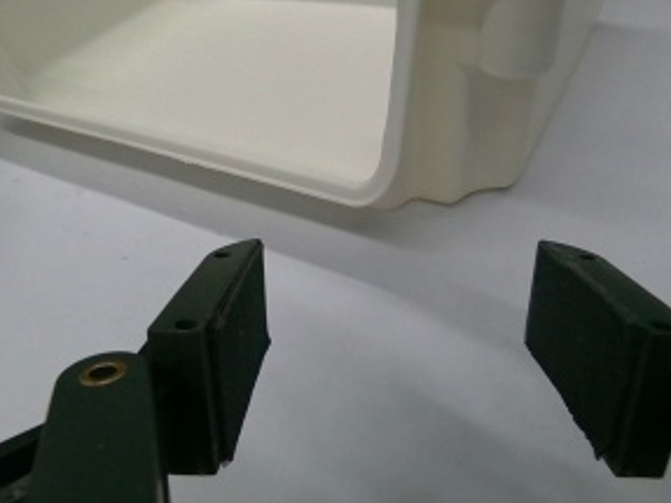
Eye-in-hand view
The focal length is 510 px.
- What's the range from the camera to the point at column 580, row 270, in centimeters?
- roughly 8.4 centimeters
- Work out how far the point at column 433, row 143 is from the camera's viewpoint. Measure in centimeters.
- roughly 15.1 centimeters
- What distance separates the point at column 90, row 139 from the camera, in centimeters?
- roughly 23.7 centimeters
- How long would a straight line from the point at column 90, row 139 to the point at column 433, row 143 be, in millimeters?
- roughly 167 millimeters
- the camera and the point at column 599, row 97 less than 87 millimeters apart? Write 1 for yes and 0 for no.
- 0
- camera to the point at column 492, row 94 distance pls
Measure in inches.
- roughly 5.4 inches
